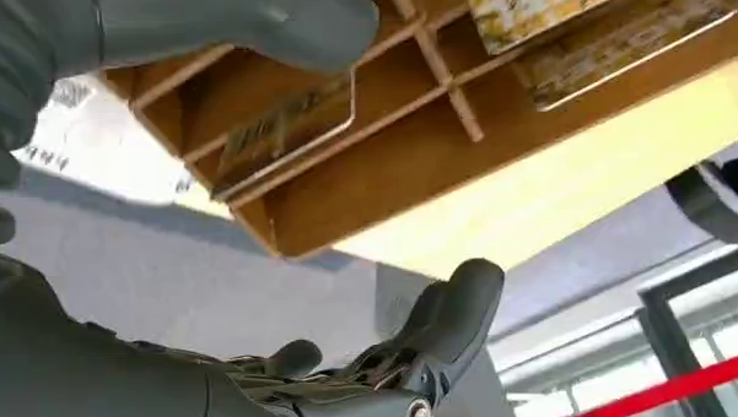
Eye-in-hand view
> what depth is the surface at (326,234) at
8.9 inches
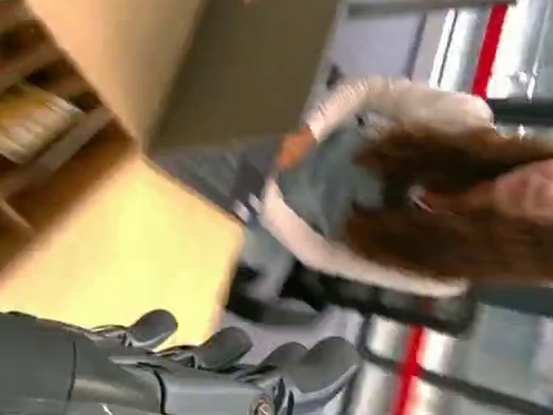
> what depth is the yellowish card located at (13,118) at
10.8 inches
